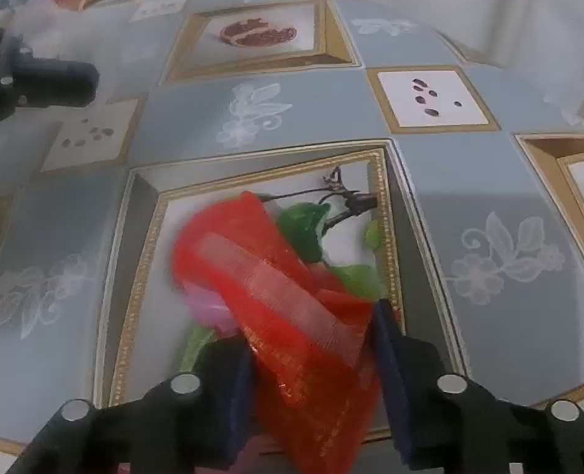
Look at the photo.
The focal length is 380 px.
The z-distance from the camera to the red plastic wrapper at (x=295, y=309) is 11.5 cm.
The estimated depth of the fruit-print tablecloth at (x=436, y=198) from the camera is 15.9 cm.
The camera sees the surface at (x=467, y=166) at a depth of 16.9 cm.
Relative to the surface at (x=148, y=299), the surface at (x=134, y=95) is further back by 8.3 cm.
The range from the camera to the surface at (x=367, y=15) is 27.7 cm.
